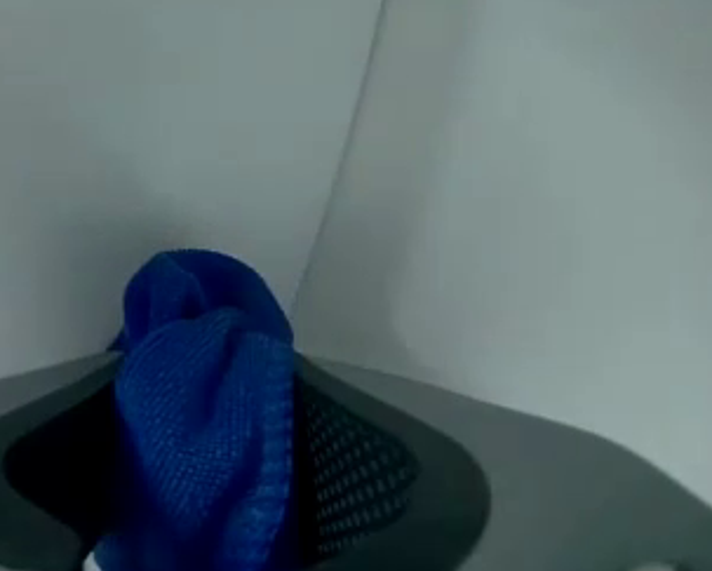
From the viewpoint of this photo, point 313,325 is 203 millimeters away.
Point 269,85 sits 122 millimeters from the camera.
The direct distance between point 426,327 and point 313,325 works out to 63 millimeters.
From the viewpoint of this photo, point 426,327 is 171 millimeters away.
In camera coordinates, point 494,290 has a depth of 153 millimeters.
